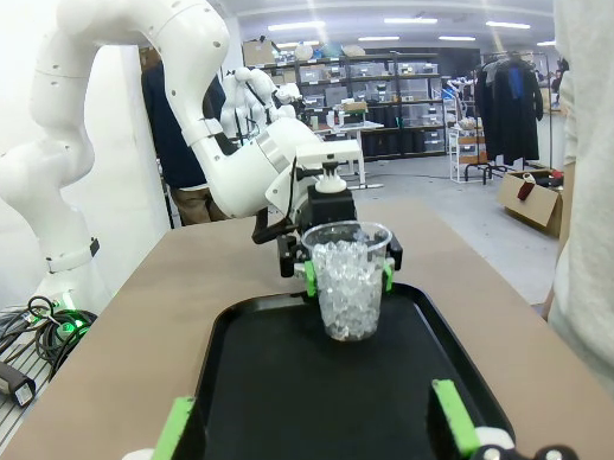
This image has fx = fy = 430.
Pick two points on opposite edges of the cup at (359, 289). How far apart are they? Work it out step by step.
Real size ≈ 12.2 cm
Opposite edges: (342, 222), (371, 334)
Size in the image = sqrt((371 - 342)^2 + (334 - 222)^2) = 116 px
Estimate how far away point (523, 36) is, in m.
5.137
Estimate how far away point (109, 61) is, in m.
1.639
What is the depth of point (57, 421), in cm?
38.8
